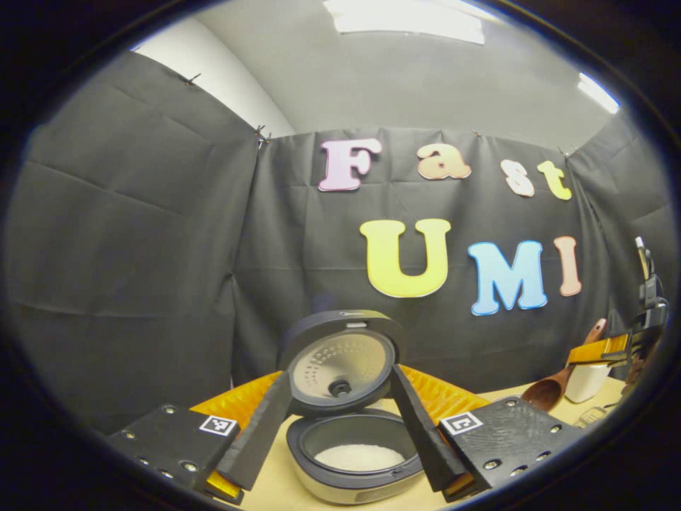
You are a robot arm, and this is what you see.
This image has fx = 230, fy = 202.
Question: Pixel (181, 364): more than 10 inches from the lens or not? (Y/N)
Answer: Y.

Question: how far is it pixel (360, 97) to pixel (169, 358)
Report lengths in inches.
Answer: 136

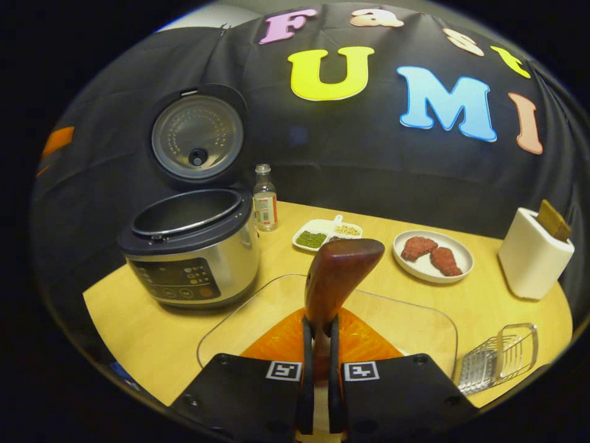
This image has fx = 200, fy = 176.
Question: Pixel (238, 287): more than 5 inches from the lens or not? (Y/N)
Answer: Y.

Question: how far is it pixel (304, 269) to pixel (383, 205)
Report lengths in inches.
Answer: 17

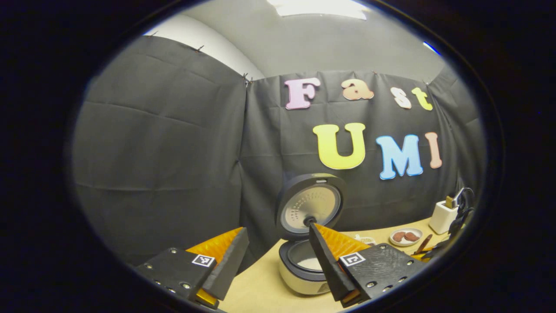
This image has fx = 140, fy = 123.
Question: Pixel (264, 240): more than 60 inches from the lens or not? (Y/N)
Answer: N.

Question: how far is it pixel (256, 121) to pixel (190, 215)
Report lengths in inches.
Answer: 34

